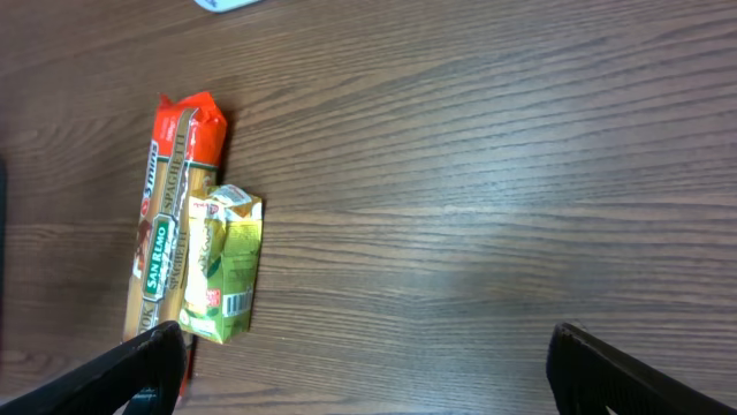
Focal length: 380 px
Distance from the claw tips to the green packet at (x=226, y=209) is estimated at 266 millimetres.
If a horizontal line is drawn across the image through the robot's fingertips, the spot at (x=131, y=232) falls above it.
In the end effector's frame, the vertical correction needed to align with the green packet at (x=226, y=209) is 68 millimetres down.
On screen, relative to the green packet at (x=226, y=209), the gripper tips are lower.
